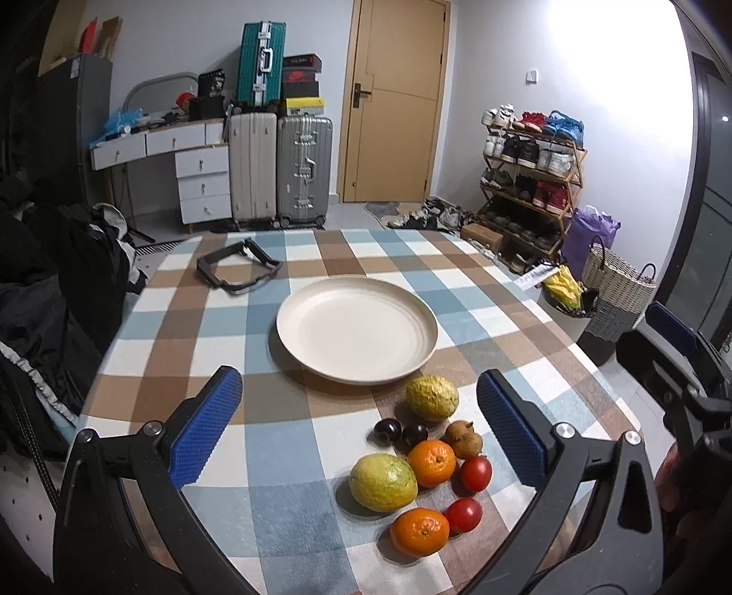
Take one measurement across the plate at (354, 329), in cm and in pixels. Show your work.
True span ≈ 19.9 cm
Edges: (277, 315), (435, 345)
Span in pixels = √((435 - 277)² + (345 - 315)²) = 161 px
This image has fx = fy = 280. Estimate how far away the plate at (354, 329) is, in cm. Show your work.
Distance = focal length × true span / span in pixels = 280 × 19.9 / 161 = 34.6 cm
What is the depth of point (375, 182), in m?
2.520
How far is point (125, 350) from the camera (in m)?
0.278
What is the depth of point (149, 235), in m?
1.692
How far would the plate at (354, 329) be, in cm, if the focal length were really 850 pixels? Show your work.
Distance = focal length × true span / span in pixels = 850 × 19.9 / 161 = 105.1 cm
